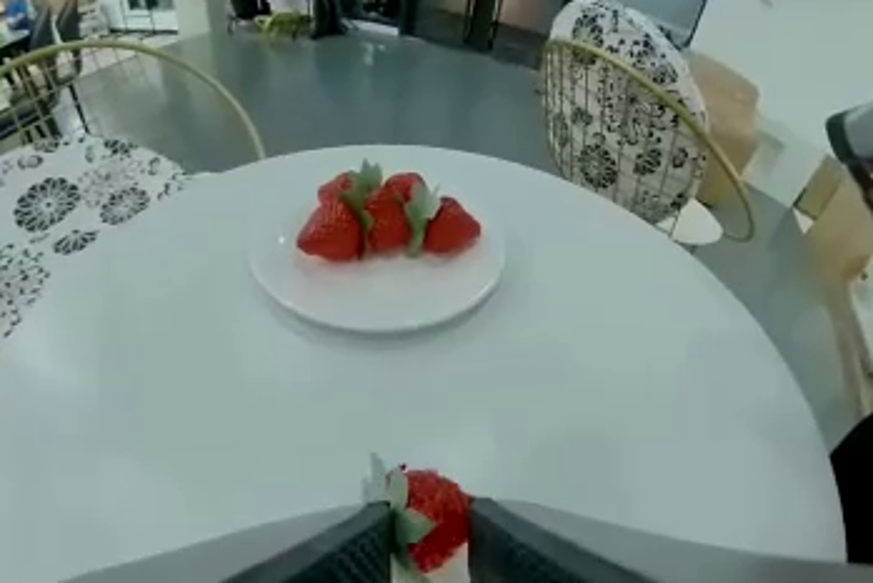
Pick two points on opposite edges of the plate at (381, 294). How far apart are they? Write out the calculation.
Physical size: about 14.0 cm
Edge pixels: (254, 273), (503, 261)
Size in pixels = sqrt((503 - 254)^2 + (273 - 261)^2) = 249 px
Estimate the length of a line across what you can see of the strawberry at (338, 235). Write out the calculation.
Physical size: about 3.4 cm
Edge pixels: (310, 216), (362, 251)
Size in pixels = sqrt((362 - 310)^2 + (251 - 216)^2) = 63 px
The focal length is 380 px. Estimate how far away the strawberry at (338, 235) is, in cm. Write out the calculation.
Depth = focal length * physical size / size in pixels = 380 * 3.4 / 63 = 20.5 cm
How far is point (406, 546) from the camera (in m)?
0.106
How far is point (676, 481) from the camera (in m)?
0.151
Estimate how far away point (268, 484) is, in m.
0.136
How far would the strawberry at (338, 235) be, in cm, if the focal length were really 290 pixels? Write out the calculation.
Depth = focal length * physical size / size in pixels = 290 * 3.4 / 63 = 15.7 cm
